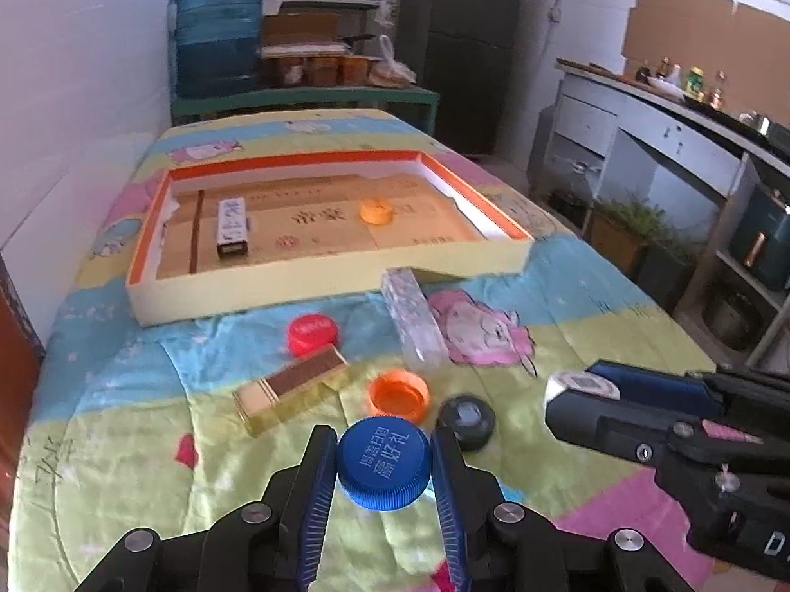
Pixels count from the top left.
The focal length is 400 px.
(1) To get to the shallow orange-rimmed box at [329, 285], what vertical direction in the photo does the blue bottle cap at [383, 463] need to move in?
A) up B) down
Solution: A)
(2) In the frame, is the small white-and-black box at [231, 226] to the right or to the left of the blue bottle cap at [383, 463]?
A) left B) right
Solution: A)
(3) to bring the blue bottle cap at [383, 463] to the orange cap at [376, 209], closer to camera or farther from camera?
A) farther B) closer
Solution: A)
(4) The gold box at [290, 396] doesn't move. Which direction in the frame, up or down, does the shallow orange-rimmed box at [329, 285] have to travel to reach it?
A) up B) down
Solution: B)
(5) If the blue bottle cap at [383, 463] stays put, does the red cap at [313, 334] need a nudge closer to the camera or farther from the camera to meet it?
A) farther B) closer
Solution: B)
